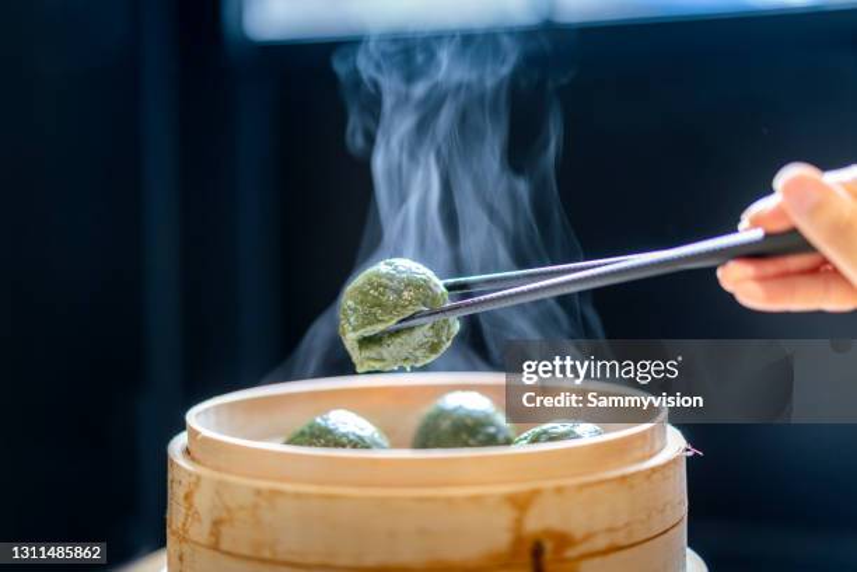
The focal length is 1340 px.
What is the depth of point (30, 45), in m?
0.815
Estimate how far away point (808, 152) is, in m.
0.820
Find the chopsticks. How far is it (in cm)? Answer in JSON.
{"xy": [602, 275], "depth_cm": 50.0}
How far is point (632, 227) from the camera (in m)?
0.872
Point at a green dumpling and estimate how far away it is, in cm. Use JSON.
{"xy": [389, 307], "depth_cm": 58.6}
